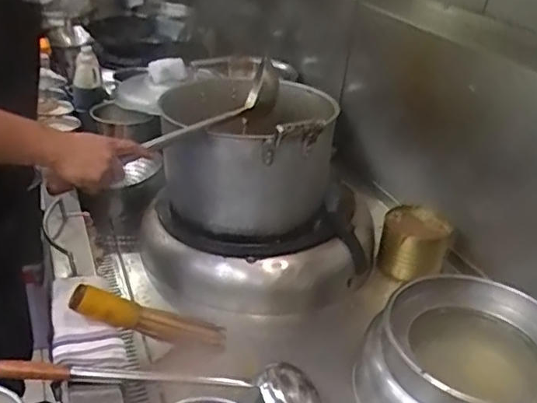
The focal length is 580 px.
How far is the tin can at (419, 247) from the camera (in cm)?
132.7
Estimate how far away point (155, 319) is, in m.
1.025
